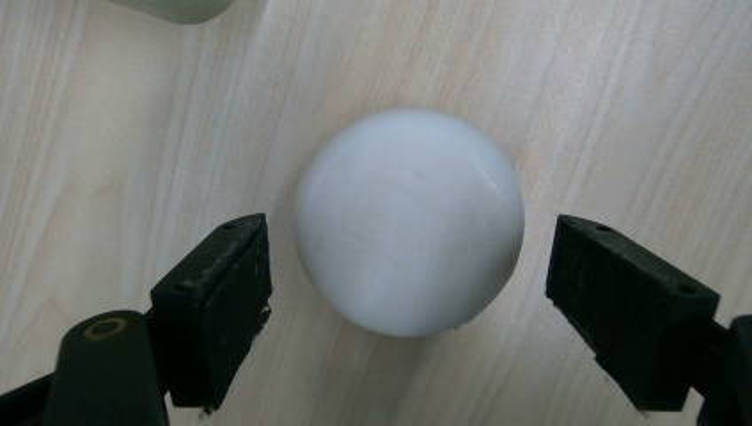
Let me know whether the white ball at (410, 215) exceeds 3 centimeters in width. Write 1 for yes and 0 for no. 1
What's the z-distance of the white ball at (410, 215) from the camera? About 10.1 centimeters from the camera.
